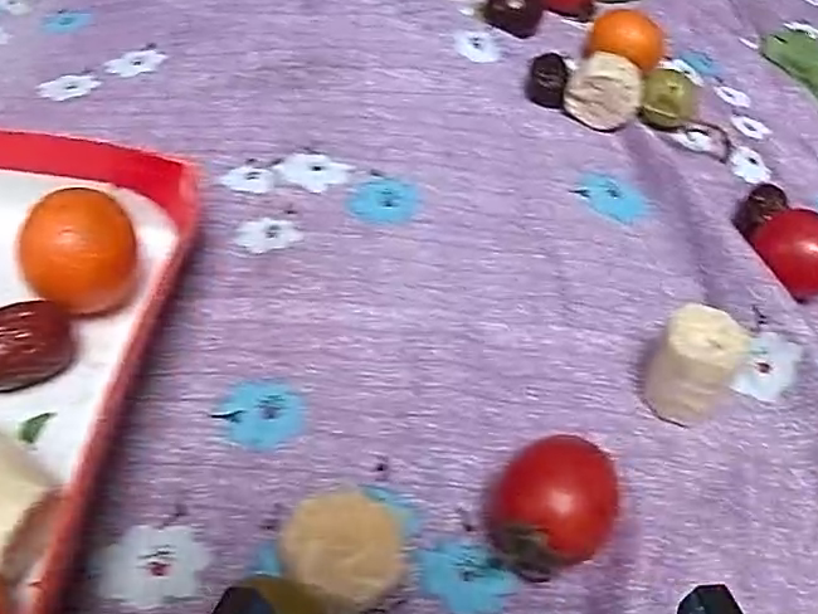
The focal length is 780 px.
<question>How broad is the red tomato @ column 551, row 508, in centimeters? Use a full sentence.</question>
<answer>The red tomato @ column 551, row 508 has a width of 3.2 cm.</answer>
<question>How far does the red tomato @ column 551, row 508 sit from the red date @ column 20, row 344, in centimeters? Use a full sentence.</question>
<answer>distance from the red date @ column 20, row 344 to the red tomato @ column 551, row 508 is roughly 13.8 cm</answer>
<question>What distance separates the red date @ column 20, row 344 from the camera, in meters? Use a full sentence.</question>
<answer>From where the picture was taken, the red date @ column 20, row 344 is about 0.173 m away.</answer>
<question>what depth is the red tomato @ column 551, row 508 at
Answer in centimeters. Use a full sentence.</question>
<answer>Measured from the camera, the red tomato @ column 551, row 508 is 16.8 cm away.</answer>
